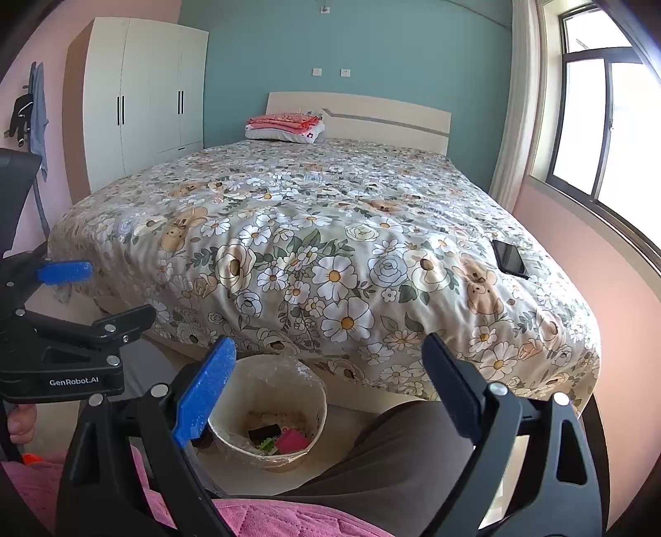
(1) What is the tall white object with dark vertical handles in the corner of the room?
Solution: It is a wardrobe.
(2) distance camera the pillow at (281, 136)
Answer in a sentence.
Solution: The distance between the lens and the pillow at (281, 136) is 1.879 m.
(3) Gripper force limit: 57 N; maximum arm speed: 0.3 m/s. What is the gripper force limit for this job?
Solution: The gripper force limit is 57 N.
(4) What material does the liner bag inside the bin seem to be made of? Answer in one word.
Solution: Plastic
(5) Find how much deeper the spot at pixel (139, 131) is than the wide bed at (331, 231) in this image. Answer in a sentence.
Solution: Taking the wide bed at (331, 231) as the reference, the spot at pixel (139, 131) is farther away by 1.107 m.
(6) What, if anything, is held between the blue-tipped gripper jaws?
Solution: Nothing
